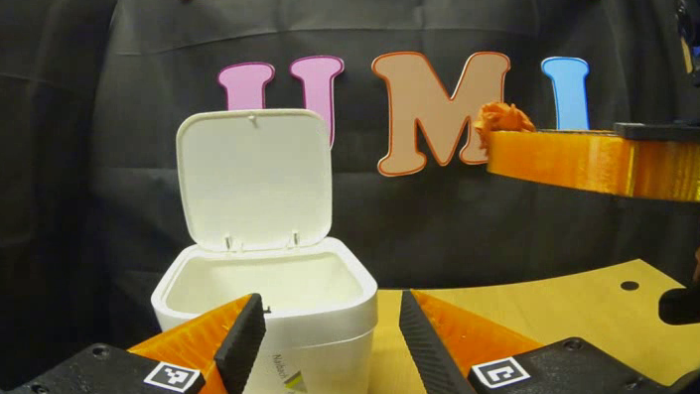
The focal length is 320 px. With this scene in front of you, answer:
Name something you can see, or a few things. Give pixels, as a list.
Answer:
- crumpled paper (502,116)

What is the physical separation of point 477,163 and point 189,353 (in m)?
0.682

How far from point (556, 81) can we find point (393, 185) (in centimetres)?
48.6

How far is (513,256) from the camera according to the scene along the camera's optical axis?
71.1 centimetres

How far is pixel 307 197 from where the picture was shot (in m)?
0.397

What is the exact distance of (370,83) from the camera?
0.636 metres

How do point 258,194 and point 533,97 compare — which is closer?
point 258,194

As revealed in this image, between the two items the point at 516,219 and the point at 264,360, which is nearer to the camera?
the point at 264,360

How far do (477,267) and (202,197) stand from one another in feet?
2.155

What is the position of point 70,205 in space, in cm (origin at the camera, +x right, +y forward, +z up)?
(-72.2, 57.8, -6.9)

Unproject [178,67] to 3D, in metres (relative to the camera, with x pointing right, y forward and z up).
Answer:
(-0.449, 0.661, 0.366)

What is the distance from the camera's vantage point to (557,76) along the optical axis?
571 mm

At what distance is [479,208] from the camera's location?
0.690 m

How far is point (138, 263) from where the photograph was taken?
738 millimetres

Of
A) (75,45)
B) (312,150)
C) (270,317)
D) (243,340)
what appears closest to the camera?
(243,340)

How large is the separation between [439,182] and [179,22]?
827 millimetres

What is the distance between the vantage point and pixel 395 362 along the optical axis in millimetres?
458

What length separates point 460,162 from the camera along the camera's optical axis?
666 mm
